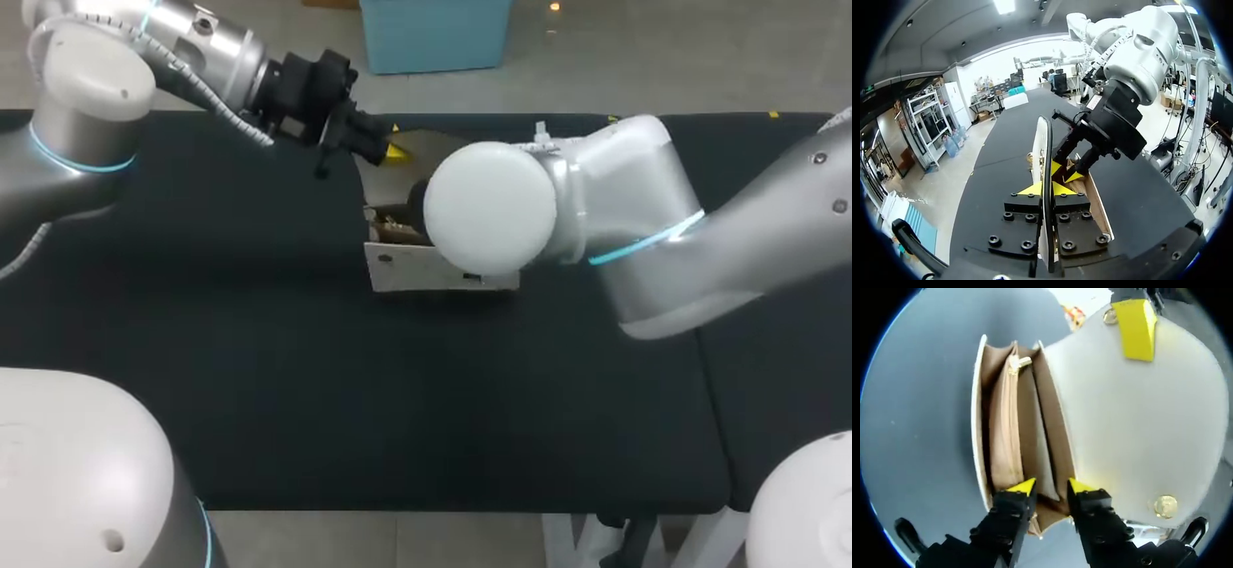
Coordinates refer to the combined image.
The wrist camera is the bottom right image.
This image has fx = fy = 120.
<question>Compute the depth of point <1061, 338> in camera coordinates.</question>
<answer>Looks like 364 millimetres.</answer>
<question>Can you tell how far point <957, 481> is from the camera?</question>
<answer>It's about 136 millimetres away.</answer>
<question>Identify whichever of point <1007, 330> and point <970, 345> lies farther from the camera.</question>
<answer>Point <1007, 330> is further.</answer>
<question>how far between point <1007, 330> and point <1061, 338></question>
<answer>236 millimetres</answer>
<question>Quick sanity check: point <959, 471> more than 71 millimetres out from the camera?</question>
<answer>yes</answer>
<question>How far does point <949, 403> lie from the point of view of this shot?</question>
<answer>I'd say 136 millimetres.</answer>
